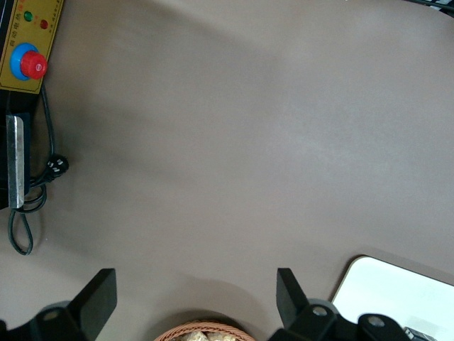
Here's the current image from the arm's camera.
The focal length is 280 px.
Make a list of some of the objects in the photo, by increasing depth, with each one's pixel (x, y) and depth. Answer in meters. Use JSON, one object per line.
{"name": "yellow control box", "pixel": [33, 23], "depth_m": 0.424}
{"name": "black power cord", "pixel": [57, 165], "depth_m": 0.494}
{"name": "brown wicker basket", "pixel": [195, 326], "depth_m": 0.527}

